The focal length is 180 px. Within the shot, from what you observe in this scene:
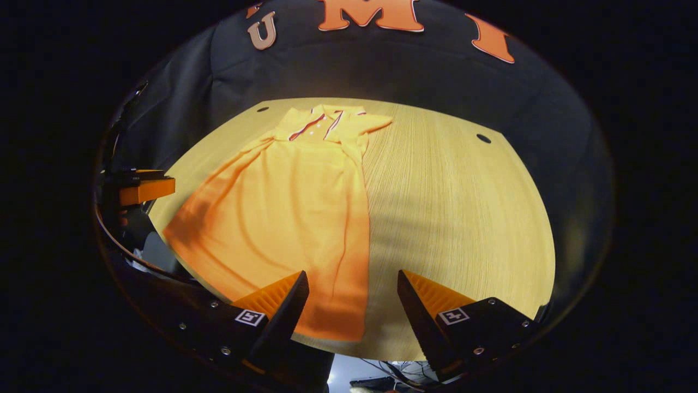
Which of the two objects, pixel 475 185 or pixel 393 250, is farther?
pixel 475 185

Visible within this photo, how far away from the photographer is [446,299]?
85 mm

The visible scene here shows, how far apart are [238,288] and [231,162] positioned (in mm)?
293

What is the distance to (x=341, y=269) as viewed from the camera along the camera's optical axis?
0.186 meters

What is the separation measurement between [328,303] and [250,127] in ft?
1.928

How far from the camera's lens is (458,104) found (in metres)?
0.463

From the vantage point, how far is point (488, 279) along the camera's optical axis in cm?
16.4

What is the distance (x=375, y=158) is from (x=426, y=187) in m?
0.115

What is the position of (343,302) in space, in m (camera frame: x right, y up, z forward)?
(-0.007, -0.125, 0.161)

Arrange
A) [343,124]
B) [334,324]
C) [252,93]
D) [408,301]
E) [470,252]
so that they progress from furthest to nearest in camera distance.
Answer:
1. [252,93]
2. [343,124]
3. [470,252]
4. [334,324]
5. [408,301]

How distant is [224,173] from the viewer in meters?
0.288

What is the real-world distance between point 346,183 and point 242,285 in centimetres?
22.4

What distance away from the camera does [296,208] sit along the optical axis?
241 mm

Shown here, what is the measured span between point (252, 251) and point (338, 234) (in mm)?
119

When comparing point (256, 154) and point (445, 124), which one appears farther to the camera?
point (445, 124)

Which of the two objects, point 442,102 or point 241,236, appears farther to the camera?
point 442,102

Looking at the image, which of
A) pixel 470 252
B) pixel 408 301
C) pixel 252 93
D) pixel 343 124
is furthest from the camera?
pixel 252 93

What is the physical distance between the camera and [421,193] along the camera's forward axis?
262 mm

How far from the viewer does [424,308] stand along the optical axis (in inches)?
3.17

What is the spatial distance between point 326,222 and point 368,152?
0.191 m

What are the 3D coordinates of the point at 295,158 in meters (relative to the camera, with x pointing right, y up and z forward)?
(-0.106, 0.095, 0.318)

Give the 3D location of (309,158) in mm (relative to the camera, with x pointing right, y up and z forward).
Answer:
(-77, 91, 316)

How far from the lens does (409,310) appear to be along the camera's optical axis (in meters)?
0.099
